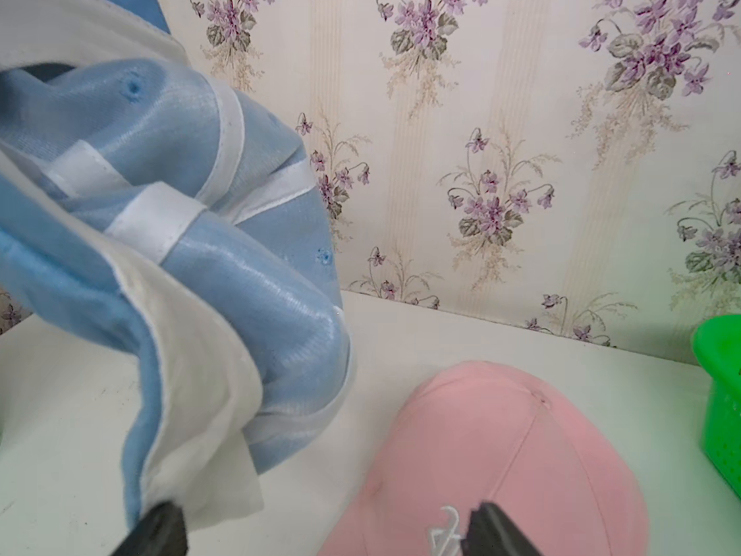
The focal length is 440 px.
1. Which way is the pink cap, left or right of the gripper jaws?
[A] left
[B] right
[B] right
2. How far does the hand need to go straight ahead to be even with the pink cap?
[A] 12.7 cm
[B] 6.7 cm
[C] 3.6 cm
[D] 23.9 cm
[A] 12.7 cm
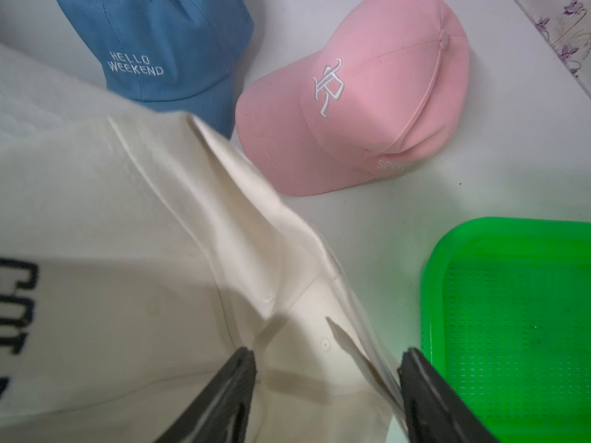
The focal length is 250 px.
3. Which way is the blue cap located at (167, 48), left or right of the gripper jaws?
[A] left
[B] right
[A] left
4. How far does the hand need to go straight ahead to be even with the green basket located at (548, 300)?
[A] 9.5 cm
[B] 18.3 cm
[B] 18.3 cm
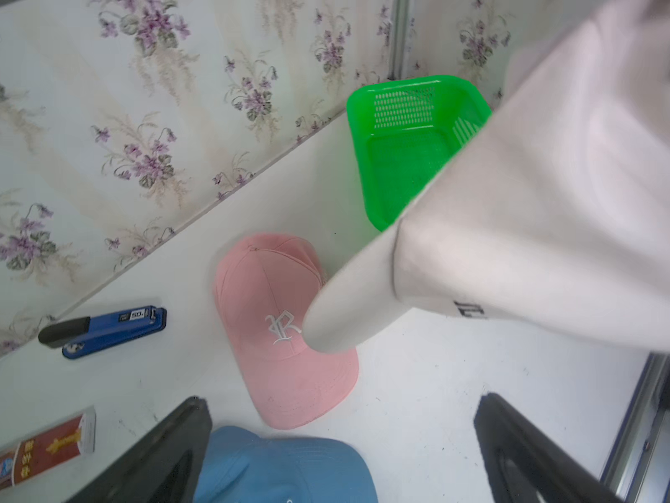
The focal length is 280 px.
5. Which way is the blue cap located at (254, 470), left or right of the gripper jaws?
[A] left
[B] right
[A] left
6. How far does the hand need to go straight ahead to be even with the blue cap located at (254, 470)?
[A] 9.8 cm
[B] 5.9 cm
[A] 9.8 cm
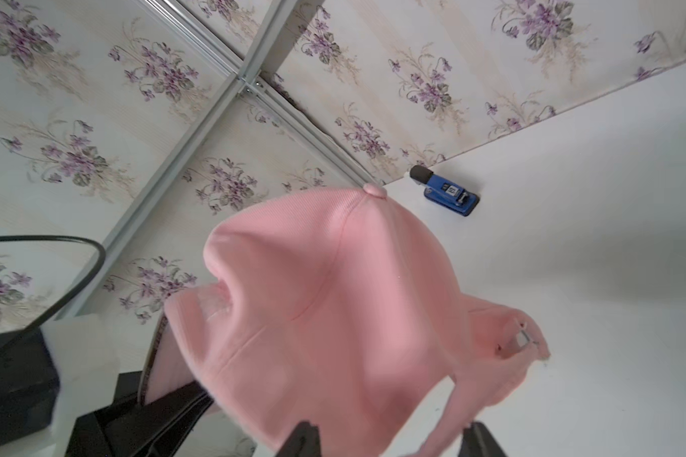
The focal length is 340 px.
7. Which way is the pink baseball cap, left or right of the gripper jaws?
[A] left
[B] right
[A] left
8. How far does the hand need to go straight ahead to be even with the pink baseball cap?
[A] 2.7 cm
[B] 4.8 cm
[B] 4.8 cm
